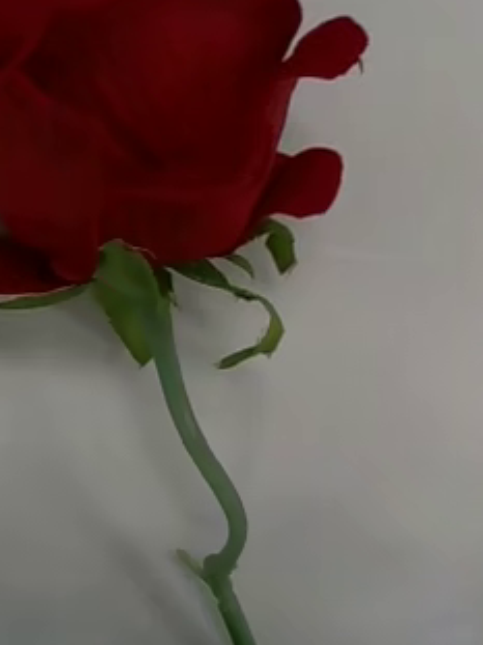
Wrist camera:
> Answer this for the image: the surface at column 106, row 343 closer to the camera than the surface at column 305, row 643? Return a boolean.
true
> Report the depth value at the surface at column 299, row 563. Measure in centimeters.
22.7 centimeters
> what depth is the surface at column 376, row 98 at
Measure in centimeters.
20.9 centimeters
